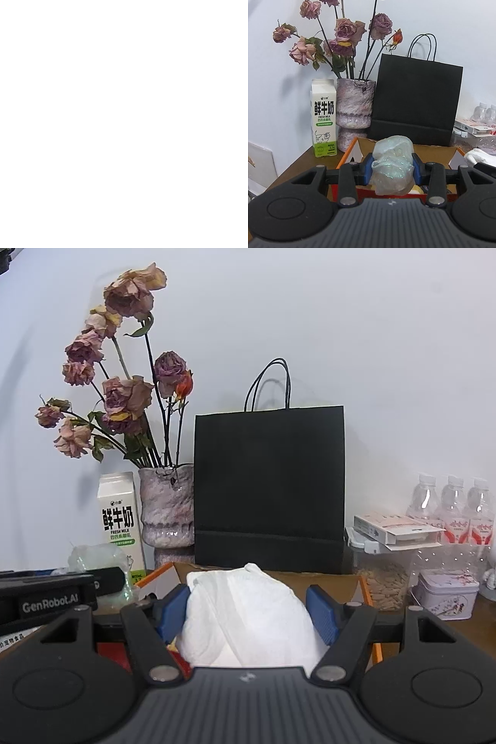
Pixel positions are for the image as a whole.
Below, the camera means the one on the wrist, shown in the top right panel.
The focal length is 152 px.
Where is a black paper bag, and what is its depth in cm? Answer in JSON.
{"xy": [415, 99], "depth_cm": 43.6}
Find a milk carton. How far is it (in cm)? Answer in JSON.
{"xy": [323, 124], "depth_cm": 40.3}
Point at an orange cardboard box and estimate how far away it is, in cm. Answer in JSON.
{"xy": [347, 156], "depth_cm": 33.3}
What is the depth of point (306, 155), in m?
0.410
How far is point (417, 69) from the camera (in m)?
0.419
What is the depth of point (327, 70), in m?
0.520
